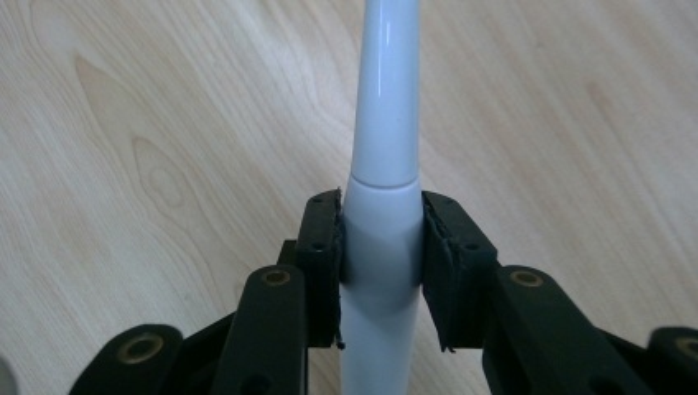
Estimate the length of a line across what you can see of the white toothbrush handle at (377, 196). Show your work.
Actual span ≈ 1.8 cm
Edge pixels: (345, 196), (420, 198)
Span in pixels = √((420 − 345)² + (198 − 196)²) = 75 px
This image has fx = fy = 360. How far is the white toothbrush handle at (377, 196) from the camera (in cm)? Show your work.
Depth = focal length × actual span ÷ span in pixels = 360 × 1.8 ÷ 75 = 8.6 cm
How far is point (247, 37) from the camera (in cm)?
19.9
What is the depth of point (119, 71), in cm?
19.7
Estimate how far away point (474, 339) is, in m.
0.078
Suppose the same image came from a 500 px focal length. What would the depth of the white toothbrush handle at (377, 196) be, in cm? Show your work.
Depth = focal length × actual span ÷ span in pixels = 500 × 1.8 ÷ 75 = 12.0 cm
